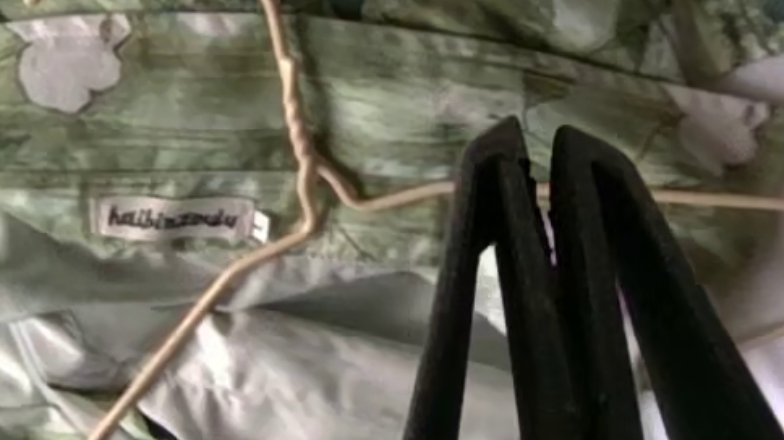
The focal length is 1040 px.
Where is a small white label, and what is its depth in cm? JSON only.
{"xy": [133, 215], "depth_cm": 32.9}
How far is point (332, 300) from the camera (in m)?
0.36
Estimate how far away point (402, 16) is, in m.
0.32
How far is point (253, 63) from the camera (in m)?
0.32
